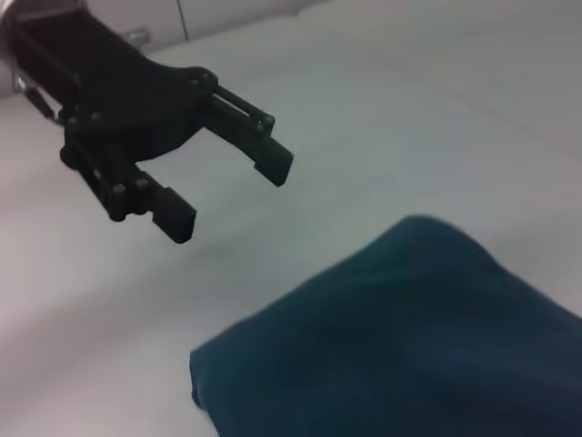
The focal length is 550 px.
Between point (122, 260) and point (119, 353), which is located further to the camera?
point (122, 260)

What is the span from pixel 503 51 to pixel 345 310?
46.1 cm

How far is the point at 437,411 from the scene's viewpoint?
31.4cm

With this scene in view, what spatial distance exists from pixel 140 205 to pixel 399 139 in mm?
322

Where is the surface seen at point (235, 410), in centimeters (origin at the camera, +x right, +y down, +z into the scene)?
(-3.6, 11.1, 32.4)

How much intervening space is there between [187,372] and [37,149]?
0.389 meters

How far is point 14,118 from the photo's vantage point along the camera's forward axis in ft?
2.293

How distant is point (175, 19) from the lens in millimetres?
827

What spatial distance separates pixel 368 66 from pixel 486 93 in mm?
162

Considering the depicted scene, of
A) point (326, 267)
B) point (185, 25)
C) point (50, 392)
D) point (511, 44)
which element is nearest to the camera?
point (50, 392)

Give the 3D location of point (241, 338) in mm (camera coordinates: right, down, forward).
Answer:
(-37, 78, 365)

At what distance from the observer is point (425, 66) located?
0.677 m

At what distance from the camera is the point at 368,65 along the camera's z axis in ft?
2.299

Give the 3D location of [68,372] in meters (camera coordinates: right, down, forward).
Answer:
(-0.154, 0.103, 0.375)

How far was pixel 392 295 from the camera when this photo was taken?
0.378 m

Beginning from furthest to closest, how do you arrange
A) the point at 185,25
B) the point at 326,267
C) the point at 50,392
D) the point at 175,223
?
the point at 185,25
the point at 326,267
the point at 50,392
the point at 175,223

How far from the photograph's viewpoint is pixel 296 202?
0.491m

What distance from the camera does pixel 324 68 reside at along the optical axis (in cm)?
70.9

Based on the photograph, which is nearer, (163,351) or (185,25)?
(163,351)

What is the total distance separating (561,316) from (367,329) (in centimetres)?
12.3

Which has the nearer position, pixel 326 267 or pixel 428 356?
pixel 428 356

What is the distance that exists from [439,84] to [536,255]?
0.956 feet

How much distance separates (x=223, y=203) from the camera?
504 mm
